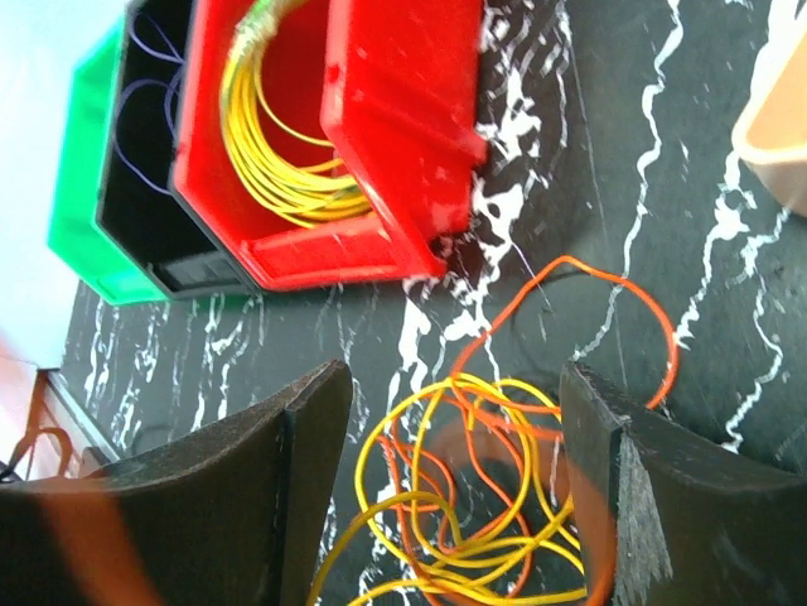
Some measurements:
> Would a person carrying the red bin near (x=405, y=126) over to the yellow coil near (x=260, y=152) have to move it toward the right or the left side of the photo?
(A) right (B) left
(B) left
> Hey, the gripper's getting a bit close to the green bin near (x=77, y=213) — which way should it scoot sideways to back off?
(A) left (B) right
(B) right
> The red bin near (x=405, y=126) stays put while the green bin near (x=77, y=213) is moved to it. Is that move closer to the camera or farther from the camera?
(A) closer (B) farther
(A) closer
> Toward the yellow coil near (x=260, y=152): does the green bin near (x=77, y=213) go closer to the camera or farther from the camera?
(A) farther (B) closer
(B) closer
